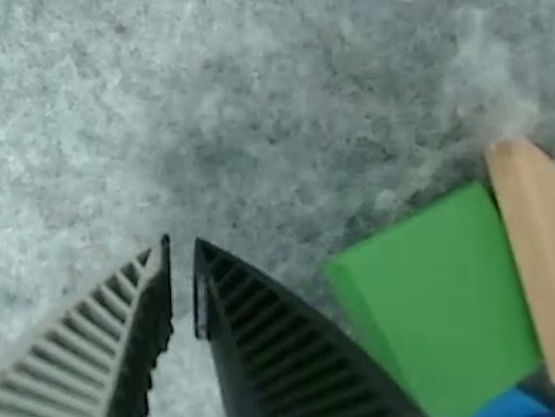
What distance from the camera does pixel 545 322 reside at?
0.116m

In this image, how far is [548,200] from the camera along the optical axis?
0.385 ft

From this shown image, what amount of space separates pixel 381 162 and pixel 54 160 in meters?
0.063

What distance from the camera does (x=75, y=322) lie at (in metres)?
0.098

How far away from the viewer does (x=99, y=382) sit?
88mm

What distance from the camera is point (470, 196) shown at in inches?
4.70

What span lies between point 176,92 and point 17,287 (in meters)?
0.049

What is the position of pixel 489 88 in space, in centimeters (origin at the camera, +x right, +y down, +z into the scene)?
(4.0, -2.3, 12.4)

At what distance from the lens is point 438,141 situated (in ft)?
0.410

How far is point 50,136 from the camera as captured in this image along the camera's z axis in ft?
0.394

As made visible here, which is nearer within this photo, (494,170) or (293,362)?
(293,362)

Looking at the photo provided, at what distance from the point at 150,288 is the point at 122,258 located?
0.069ft

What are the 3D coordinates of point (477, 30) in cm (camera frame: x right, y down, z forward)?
(3.8, -3.3, 12.3)

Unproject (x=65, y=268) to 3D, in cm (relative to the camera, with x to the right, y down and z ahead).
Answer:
(-4.1, 1.2, 12.4)

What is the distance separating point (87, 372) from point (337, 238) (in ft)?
0.183

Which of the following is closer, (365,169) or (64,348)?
(64,348)

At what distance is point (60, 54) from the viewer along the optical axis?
0.389 ft

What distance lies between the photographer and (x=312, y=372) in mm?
92

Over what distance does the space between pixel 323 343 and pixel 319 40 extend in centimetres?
5.7

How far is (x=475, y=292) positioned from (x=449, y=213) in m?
0.014
